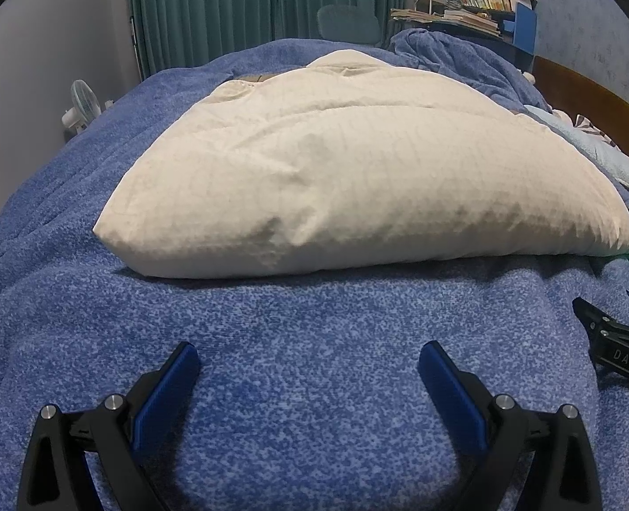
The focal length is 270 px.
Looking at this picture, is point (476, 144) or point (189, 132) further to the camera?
point (189, 132)

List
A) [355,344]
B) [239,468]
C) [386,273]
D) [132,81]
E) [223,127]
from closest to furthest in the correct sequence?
[239,468] → [355,344] → [386,273] → [223,127] → [132,81]

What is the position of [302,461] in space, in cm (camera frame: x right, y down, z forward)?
(-0.4, 7.4, 7.8)

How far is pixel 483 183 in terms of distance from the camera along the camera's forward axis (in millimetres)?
125

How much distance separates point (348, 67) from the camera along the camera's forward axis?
26.4 cm

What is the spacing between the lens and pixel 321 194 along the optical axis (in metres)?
0.131

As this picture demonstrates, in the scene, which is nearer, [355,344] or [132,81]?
[355,344]

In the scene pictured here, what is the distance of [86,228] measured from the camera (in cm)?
16.9

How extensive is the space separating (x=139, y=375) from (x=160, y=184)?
4.28 inches

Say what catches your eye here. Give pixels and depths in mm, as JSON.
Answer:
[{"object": "blue blanket", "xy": [312, 378], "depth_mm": 104}]

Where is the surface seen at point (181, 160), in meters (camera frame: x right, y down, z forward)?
(-0.084, -0.062, 0.152)

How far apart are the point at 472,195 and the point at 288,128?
0.379 feet

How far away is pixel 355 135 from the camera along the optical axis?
0.462ft

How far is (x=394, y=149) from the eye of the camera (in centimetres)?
13.4

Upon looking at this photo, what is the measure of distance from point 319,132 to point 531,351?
16.8 cm

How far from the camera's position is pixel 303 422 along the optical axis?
0.090 meters

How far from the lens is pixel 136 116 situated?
39.5cm

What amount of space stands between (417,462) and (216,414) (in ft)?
0.266
